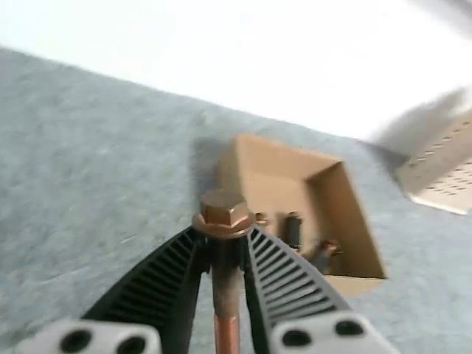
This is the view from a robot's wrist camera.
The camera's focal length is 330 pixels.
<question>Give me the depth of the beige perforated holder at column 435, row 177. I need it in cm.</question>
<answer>approx. 49.1 centimeters</answer>
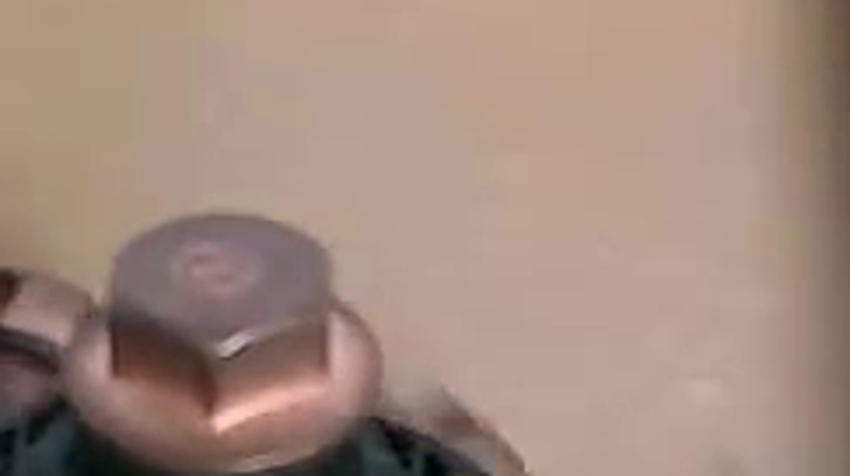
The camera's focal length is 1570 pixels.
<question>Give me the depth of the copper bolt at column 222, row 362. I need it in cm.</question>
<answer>approx. 9.5 centimeters</answer>
